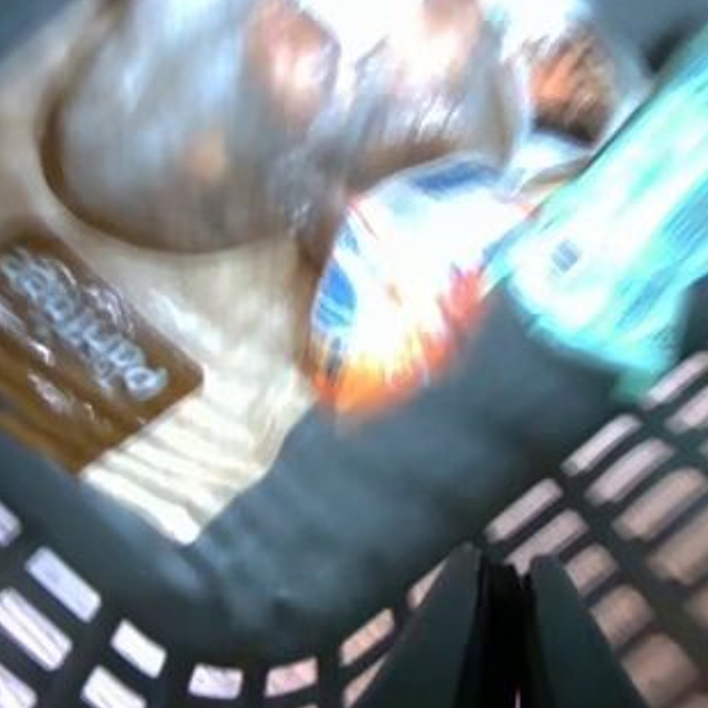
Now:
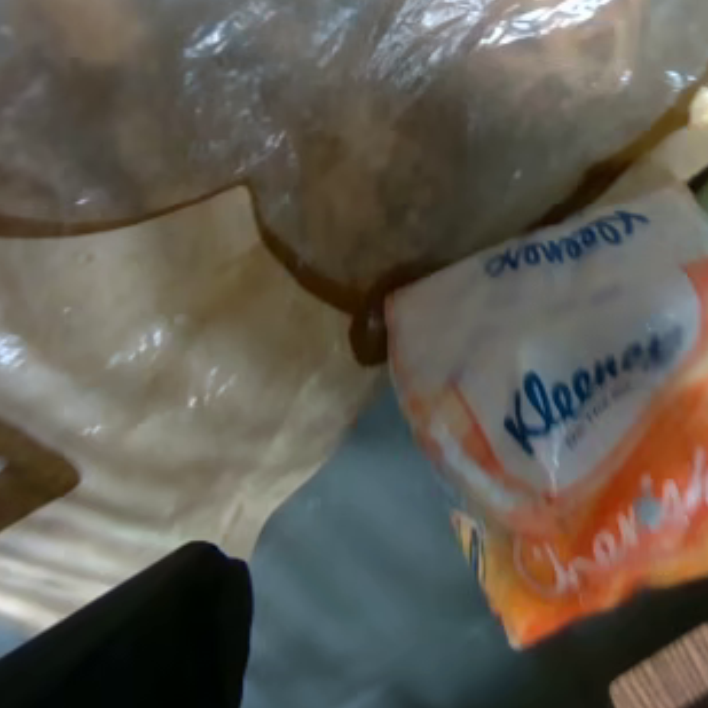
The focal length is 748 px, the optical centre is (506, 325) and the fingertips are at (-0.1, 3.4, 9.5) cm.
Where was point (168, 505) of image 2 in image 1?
[243, 403]
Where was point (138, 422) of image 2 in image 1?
[237, 347]
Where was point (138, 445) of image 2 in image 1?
[236, 362]
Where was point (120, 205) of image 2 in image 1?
[229, 238]
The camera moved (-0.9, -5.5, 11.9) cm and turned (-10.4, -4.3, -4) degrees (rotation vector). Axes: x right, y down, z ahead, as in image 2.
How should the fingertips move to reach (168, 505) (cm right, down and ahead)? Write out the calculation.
Match in image 1: (243, 403)
Lens distortion: small
With the camera's turn undone = (243, 403) rotated by (10.4, 4.3, 4) degrees = (305, 250)
Parallax in y = 250 − 505 = -255 px
Pixels from centre = 250 − 325 = -75 px
Depth = (focal length × move down − pixels from centre × move ahead) ÷ parallax = (748 × (-5.5) − (-75) × 11.9) ÷ (-255) = (-4114 − (-892.5)) ÷ (-255) = -3221.5 ÷ (-255) = 12.6 cm
Right of the camera = (x − centre x) × depth ÷ focal length = (168 − 506) × 12.6 ÷ 748 = -5.7 cm
Down from the camera = (y − centre y) × depth ÷ focal length = (505 − 325) × 12.6 ÷ 748 = 3.0 cm
From the fingertips = (right, down, depth) − fingertips = (-5.7, 3.0, 12.6) − (-0.1, 3.4, 9.5) = (-5.6, -0.4, 3.1) cm
Between the fingers? no
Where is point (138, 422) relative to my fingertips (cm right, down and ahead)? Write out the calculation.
Match in image 1: (237, 347)
Lens distortion: small
With the camera's turn undone = (237, 347) rotated by (10.4, 4.3, 4) degrees = (300, 195)
Parallax in y = 195 − 422 = -227 px
Pixels from centre = 195 − 325 = -130 px
Depth = (focal length × move down − pixels from centre × move ahead) ÷ parallax = (748 × (-5.5) − (-130) × 11.9) ÷ (-227) = (-4114 − (-1547)) ÷ (-227) = -2567 ÷ (-227) = 11.3 cm
Right of the camera = (x − centre x) × depth ÷ focal length = (138 − 506) × 11.3 ÷ 748 = -5.6 cm
Down from the camera = (y − centre y) × depth ÷ focal length = (422 − 325) × 11.3 ÷ 748 = 1.5 cm
From the fingertips = (right, down, depth) − fingertips = (-5.6, 1.5, 11.3) − (-0.1, 3.4, 9.5) = (-5.5, -1.9, 1.8) cm
Between the fingers? no
